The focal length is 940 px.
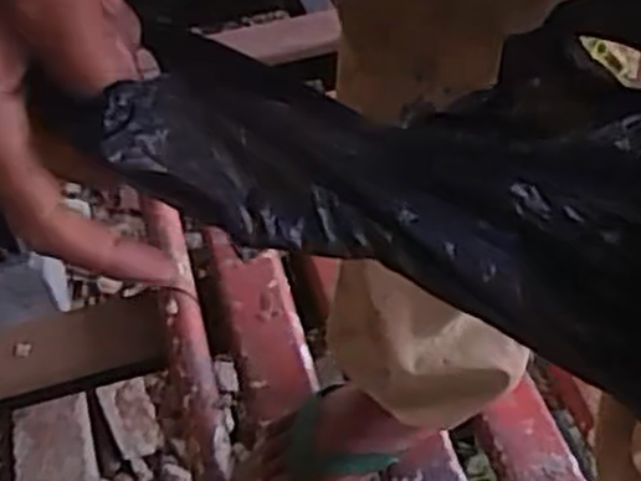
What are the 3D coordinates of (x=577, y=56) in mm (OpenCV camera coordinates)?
(105, -75, 382)

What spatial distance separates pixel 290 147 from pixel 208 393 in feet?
1.944

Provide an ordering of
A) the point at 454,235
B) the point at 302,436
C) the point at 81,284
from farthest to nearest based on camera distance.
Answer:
the point at 81,284
the point at 302,436
the point at 454,235

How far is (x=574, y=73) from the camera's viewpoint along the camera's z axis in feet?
1.242

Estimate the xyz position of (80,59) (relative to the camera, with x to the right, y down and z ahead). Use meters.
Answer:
(-0.077, -0.058, 0.309)

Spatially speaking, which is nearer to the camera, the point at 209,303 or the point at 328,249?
the point at 328,249

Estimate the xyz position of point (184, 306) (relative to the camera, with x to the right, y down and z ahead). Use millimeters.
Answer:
(-146, 72, 1022)

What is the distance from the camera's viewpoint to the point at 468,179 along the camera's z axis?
0.387 m

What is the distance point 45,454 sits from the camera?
2122 millimetres

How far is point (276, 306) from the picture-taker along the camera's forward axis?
101.1 cm

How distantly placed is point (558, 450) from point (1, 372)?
0.606m

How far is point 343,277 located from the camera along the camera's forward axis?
80.8 cm

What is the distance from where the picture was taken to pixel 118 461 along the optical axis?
6.971 feet

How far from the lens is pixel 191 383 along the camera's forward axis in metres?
0.945

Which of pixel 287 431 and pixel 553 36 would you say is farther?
pixel 287 431

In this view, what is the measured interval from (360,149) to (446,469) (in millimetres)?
519

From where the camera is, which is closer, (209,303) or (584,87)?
(584,87)

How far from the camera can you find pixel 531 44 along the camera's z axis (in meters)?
0.388

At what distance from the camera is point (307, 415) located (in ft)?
2.767

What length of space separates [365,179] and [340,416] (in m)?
0.488

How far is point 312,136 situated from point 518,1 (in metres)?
0.215

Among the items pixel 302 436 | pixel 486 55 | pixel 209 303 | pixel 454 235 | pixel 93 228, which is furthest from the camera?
pixel 209 303

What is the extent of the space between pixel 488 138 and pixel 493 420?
0.557 m
